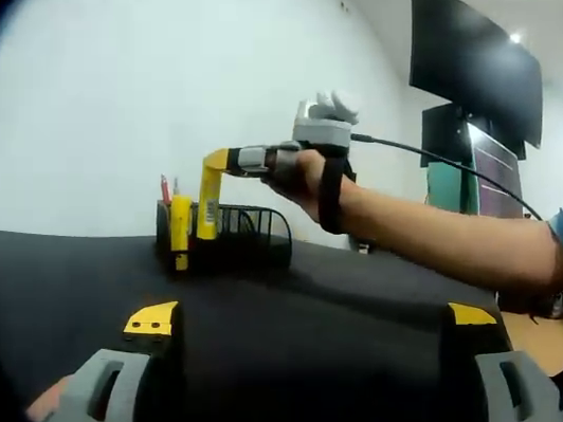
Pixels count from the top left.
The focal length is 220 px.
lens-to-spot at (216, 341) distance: 16 cm
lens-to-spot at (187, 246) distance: 32 cm
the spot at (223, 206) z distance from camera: 41 cm
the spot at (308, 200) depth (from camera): 25 cm
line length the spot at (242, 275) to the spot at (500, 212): 61 cm
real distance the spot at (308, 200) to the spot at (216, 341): 18 cm
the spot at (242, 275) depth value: 33 cm
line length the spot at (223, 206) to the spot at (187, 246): 12 cm
